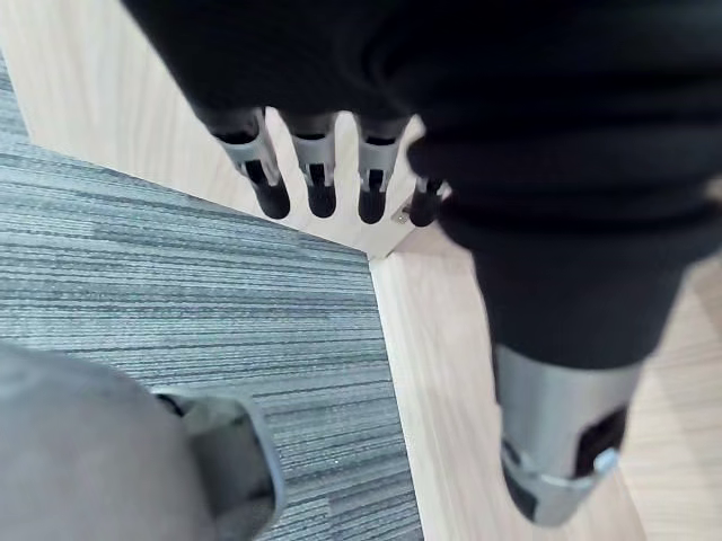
point <461, 455>-point <305, 135> closer to camera = point <305, 135>
dist point <305, 135> to point <165, 345> (metres) = 0.362
more distant of point <38, 371> / point <265, 347> = point <265, 347>
point <461, 455> / point <84, 86> distance (metres) = 0.533
depth reading for point <283, 271> (metres) = 0.496
point <165, 345>/point <84, 86> closer to camera = point <84, 86>
